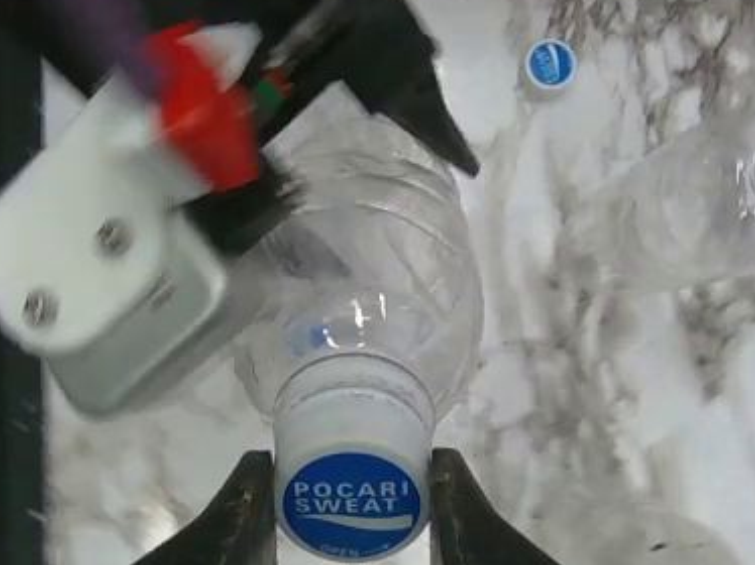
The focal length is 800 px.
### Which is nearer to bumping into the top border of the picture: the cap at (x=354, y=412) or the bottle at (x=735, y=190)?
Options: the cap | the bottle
the bottle

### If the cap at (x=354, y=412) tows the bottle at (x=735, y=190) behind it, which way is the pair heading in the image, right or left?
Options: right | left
left

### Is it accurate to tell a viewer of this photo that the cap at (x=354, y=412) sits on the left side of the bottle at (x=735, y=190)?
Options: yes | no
yes

